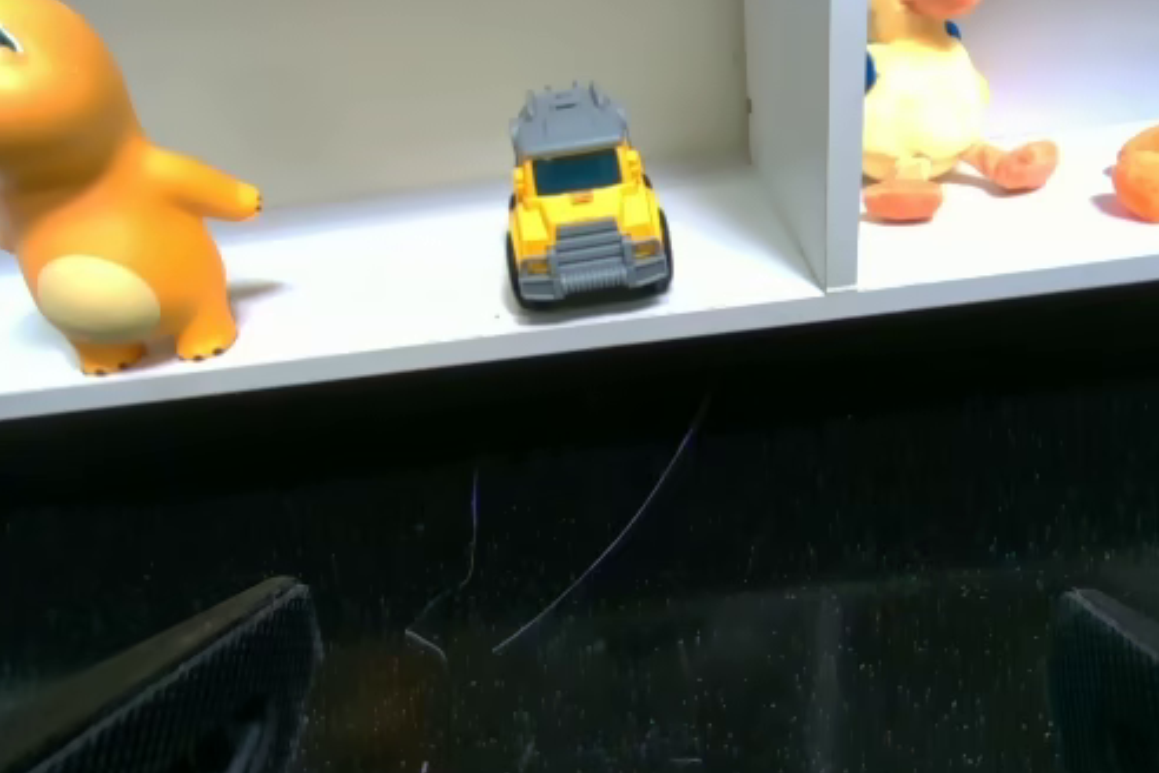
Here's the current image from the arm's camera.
Query: Scanning this photo from bottom to top, which do you reach first, the yellow truck at (590,236) or the yellow duck plush at (929,93)?
Result: the yellow truck
Query: If this photo were rotated 180 degrees, which would then sit nearer the top edge, the yellow duck plush at (929,93) or the yellow truck at (590,236)?
Result: the yellow truck
Query: Taking error as where the robot ended minus where it should be, in image x increasing rightward: if it should be at the yellow duck plush at (929,93) but ended at the yellow truck at (590,236), is the error negative or positive?
Result: negative
Query: Would you need to subtract from the yellow duck plush at (929,93)'s x-coordinate to reach the centre's x?
Result: yes
